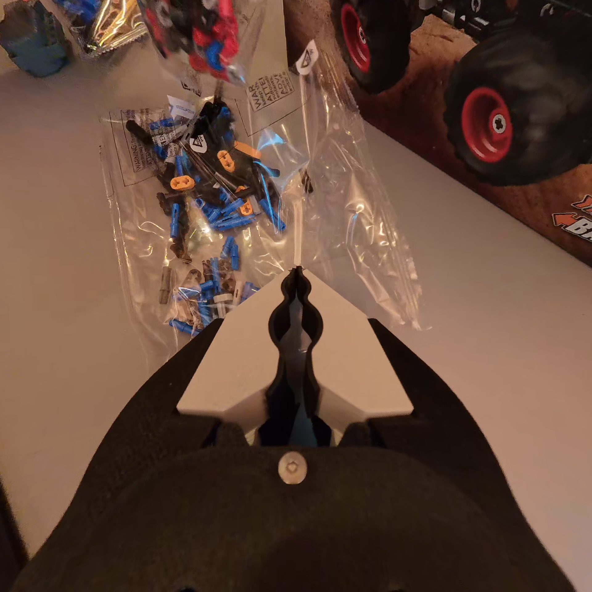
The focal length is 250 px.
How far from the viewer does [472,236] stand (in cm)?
15.3

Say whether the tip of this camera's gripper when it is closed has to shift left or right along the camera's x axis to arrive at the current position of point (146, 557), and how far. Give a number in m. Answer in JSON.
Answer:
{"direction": "left", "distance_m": 0.024}

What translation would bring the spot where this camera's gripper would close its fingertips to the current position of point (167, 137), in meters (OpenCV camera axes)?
(-0.094, -0.101, 0.029)

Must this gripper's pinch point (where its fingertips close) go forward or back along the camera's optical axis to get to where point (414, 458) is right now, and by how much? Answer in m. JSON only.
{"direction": "back", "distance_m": 0.098}

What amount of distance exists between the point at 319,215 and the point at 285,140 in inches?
2.56

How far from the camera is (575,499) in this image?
0.391ft

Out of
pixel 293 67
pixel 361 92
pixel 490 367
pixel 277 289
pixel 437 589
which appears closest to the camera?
pixel 437 589

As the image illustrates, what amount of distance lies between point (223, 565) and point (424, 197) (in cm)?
18.8

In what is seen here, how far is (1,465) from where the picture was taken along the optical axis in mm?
139

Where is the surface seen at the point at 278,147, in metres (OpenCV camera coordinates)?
(-0.012, -0.105, 0.177)

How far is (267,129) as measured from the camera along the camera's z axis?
18.1 centimetres

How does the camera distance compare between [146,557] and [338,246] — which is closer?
[146,557]

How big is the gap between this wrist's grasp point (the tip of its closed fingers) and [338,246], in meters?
0.032

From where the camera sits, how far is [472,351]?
5.43 inches

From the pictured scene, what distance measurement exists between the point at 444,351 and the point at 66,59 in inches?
14.29

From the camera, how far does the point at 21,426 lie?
14.3 cm

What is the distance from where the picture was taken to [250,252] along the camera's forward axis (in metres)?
0.160

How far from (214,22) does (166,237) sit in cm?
11.0

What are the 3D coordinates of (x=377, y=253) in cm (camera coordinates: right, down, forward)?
(5.1, -2.7, 15.4)

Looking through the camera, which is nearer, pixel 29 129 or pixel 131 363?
pixel 131 363

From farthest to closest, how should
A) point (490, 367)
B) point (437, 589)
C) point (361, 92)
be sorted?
point (361, 92), point (490, 367), point (437, 589)

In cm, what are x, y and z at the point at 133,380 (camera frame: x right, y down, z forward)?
(-9.5, 4.9, 14.5)

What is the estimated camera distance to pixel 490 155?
136 mm

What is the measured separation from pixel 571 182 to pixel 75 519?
0.693ft

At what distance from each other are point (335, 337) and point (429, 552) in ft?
0.180

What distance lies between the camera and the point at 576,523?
4.60 inches
